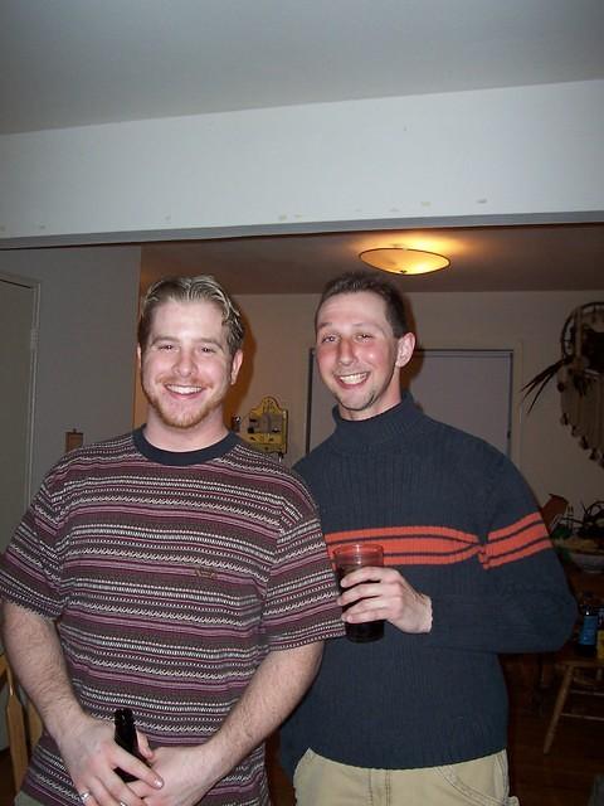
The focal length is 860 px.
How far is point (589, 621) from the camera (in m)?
4.00
